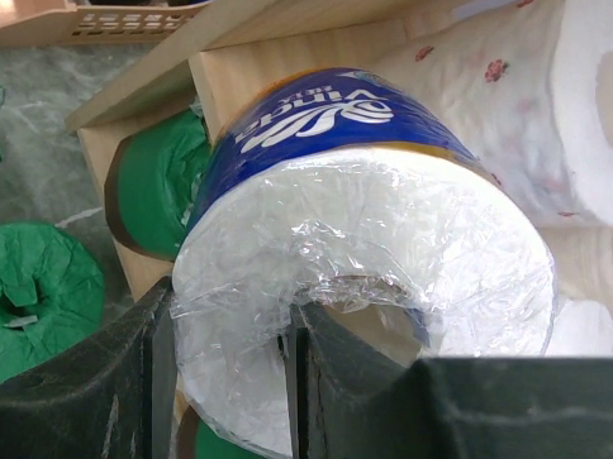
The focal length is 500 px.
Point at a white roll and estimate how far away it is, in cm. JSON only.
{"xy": [540, 80], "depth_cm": 18.7}
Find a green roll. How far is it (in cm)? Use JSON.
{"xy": [13, 295], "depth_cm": 33.8}
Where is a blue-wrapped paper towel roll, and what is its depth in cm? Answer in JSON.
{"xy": [342, 200], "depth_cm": 11.7}
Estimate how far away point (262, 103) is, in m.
0.165
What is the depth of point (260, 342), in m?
0.135
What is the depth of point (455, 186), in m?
0.114
